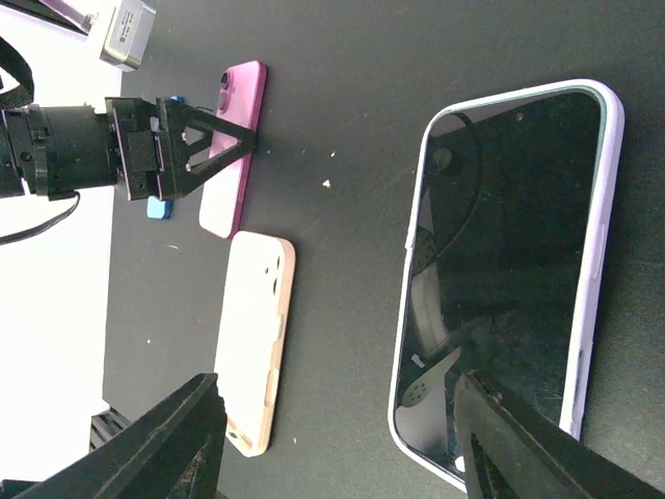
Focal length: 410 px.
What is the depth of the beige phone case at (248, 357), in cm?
29.6
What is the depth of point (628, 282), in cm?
12.7
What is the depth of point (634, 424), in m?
0.12
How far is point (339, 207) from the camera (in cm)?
23.9
